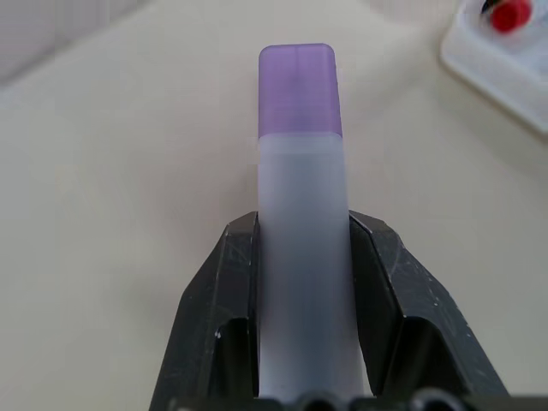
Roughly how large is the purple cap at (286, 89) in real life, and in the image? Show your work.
Physical size ≈ 2.2 cm
Endpoints: (258, 90), (336, 89)
Size in pixels = √((336 − 258)² + (90 − 89)²) = 78 px
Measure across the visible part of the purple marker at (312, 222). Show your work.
Physical size ≈ 2.2 cm
Endpoints: (260, 222), (348, 222)
Size in pixels = 348 − 260 = 88 px
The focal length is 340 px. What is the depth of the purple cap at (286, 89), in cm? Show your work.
Depth = focal length × physical size / size in pixels = 340 × 2.2 / 78 = 9.6 cm
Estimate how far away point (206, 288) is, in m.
0.064
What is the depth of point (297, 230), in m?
0.083
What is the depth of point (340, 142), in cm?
9.2
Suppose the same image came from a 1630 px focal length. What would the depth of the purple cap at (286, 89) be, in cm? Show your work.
Depth = focal length × physical size / size in pixels = 1630 × 2.2 / 78 = 46.0 cm
